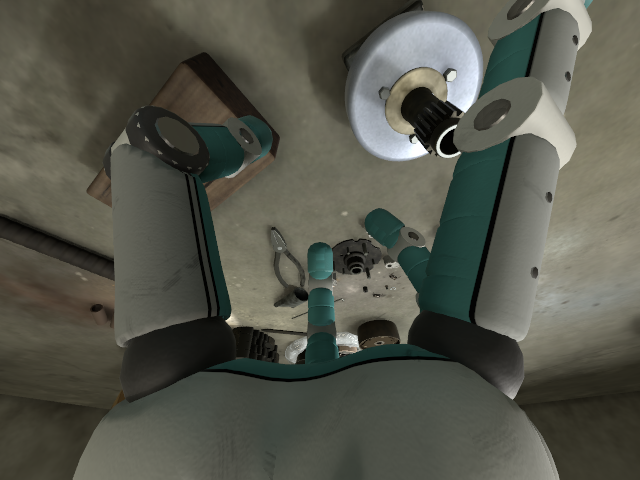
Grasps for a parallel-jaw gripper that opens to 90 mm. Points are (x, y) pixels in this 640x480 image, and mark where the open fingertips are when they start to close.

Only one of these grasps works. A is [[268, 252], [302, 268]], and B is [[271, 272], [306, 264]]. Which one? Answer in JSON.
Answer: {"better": "B", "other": "finger_hits_object"}

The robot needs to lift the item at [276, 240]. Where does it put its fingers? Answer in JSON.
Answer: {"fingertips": [[266, 263], [305, 258]]}

